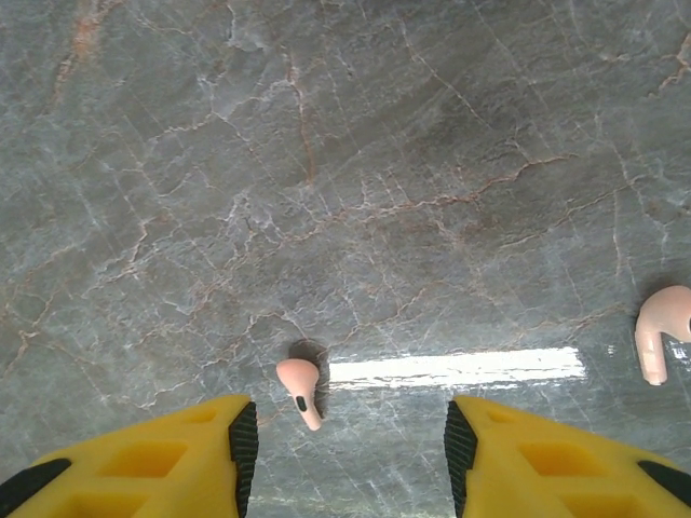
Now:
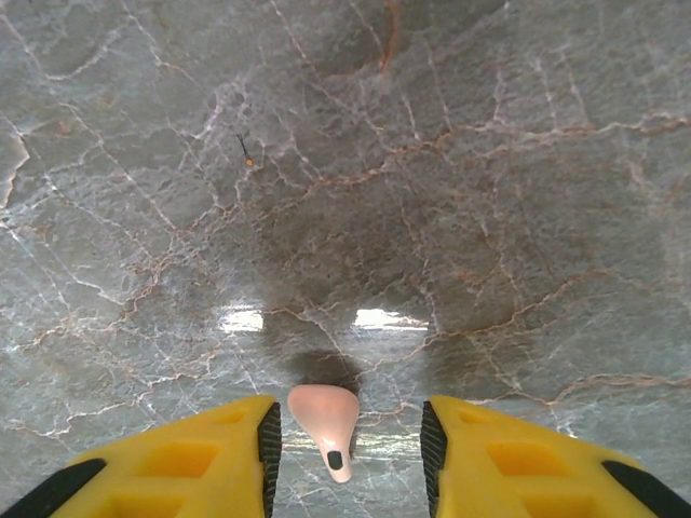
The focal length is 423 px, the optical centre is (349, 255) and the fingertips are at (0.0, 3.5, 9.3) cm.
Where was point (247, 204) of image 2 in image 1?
[251, 253]
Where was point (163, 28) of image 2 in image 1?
[210, 171]
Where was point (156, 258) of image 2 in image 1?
[206, 286]
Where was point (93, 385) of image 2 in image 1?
[170, 369]
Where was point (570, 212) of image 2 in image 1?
[413, 248]
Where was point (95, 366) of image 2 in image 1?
[172, 356]
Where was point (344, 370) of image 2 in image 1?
[310, 352]
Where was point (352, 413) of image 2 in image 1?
[312, 376]
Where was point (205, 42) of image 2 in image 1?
[228, 175]
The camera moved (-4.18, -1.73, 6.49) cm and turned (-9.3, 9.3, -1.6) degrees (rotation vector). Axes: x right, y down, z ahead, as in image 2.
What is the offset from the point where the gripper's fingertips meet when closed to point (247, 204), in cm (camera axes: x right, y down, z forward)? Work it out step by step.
Same point in image 1: (251, 253)
Lens distortion: small
With the camera's turn undone = (251, 253) rotated by (9.3, -9.3, 1.6) degrees = (174, 178)
Disparity in x = 174 - 247 = -73 px
Pixels from centre = 174 - 349 = -175 px
Depth = (focal length × move right - pixels from centre × move ahead) / disparity = (423 × (-4.18) - (-175) × 6.49) / (-73) = (-1768.14 - (-1135.75)) / (-73) = -632.39 / (-73) = 8.7 cm
Right of the camera = (x - centre x) × depth / focal length = (247 - 349) × 8.7 / 423 = -2.1 cm
Down from the camera = (y - centre y) × depth / focal length = (204 - 255) × 8.7 / 423 = -1.0 cm
From the fingertips = (right, down, depth) - fingertips = (-2.1, -1.0, 8.7) - (0.0, 3.5, 9.3) = (-2.1, -4.5, -0.6) cm
Between the fingers? no
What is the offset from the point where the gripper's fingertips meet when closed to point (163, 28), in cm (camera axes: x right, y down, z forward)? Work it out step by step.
Same point in image 1: (210, 171)
Lens distortion: small
With the camera's turn undone = (210, 171) rotated by (9.3, -9.3, 1.6) degrees = (123, 82)
Disparity in y = 82 - 28 = 54 px
Pixels from centre = 82 - 255 = -173 px
Depth = (focal length × move down - pixels from centre × move ahead) / disparity = (423 × (-1.73) - (-173) × 6.49) / 54 = (-731.79 - (-1122.77)) / 54 = 390.98 / 54 = 7.2 cm
Right of the camera = (x - centre x) × depth / focal length = (163 - 349) × 7.2 / 423 = -3.2 cm
Down from the camera = (y - centre y) × depth / focal length = (28 - 255) × 7.2 / 423 = -3.9 cm
From the fingertips = (right, down, depth) - fingertips = (-3.2, -3.9, 7.2) - (0.0, 3.5, 9.3) = (-3.2, -7.4, -2.1) cm
Between the fingers? no
